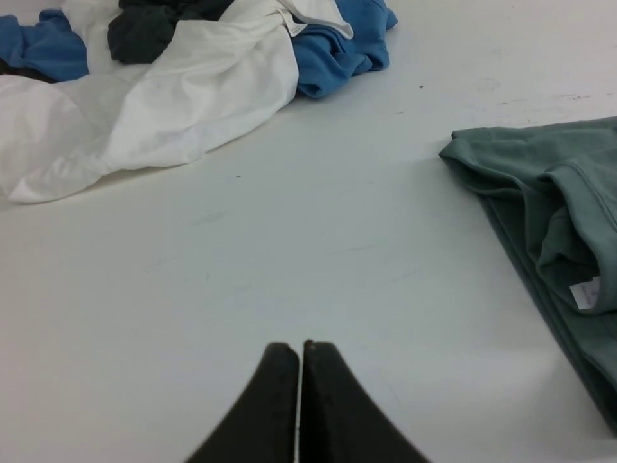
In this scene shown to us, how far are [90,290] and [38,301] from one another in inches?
1.18

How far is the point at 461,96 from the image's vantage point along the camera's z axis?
1.563 ft

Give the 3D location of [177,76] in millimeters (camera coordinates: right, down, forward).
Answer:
(-101, -120, 449)

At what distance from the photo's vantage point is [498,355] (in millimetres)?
273

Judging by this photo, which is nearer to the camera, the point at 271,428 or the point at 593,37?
the point at 271,428

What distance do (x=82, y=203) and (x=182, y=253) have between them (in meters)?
0.102

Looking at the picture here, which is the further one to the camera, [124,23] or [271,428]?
[124,23]

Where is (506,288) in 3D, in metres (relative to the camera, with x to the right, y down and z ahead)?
(0.102, 0.030, 0.306)

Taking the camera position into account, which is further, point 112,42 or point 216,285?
point 112,42

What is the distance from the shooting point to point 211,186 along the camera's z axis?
40.8 cm

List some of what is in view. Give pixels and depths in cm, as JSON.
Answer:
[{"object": "white tag", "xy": [585, 294], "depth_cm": 27.8}]

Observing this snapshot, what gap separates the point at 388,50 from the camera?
0.560 meters

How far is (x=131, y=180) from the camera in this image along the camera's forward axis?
0.423m

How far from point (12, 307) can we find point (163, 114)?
0.182 meters

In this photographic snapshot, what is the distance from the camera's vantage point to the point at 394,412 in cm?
25.3

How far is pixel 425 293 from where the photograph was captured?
30.7 cm

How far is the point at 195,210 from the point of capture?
38.7cm

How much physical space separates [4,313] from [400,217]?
0.783 feet
